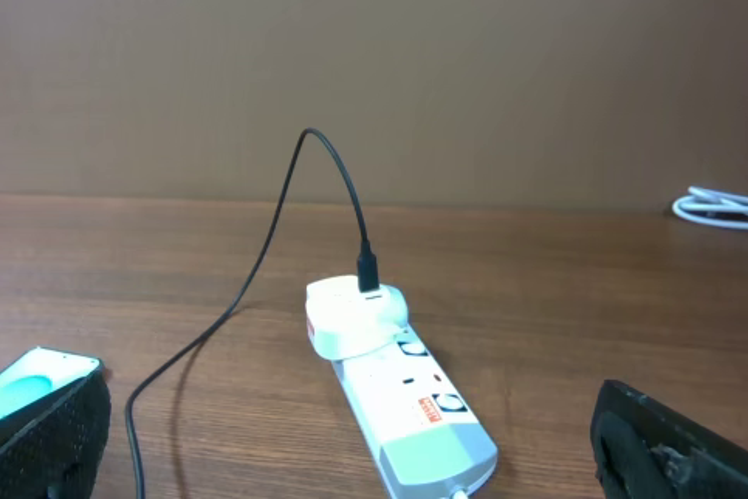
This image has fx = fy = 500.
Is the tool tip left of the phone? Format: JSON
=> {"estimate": false}
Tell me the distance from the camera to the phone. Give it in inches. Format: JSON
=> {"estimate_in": 13.9}
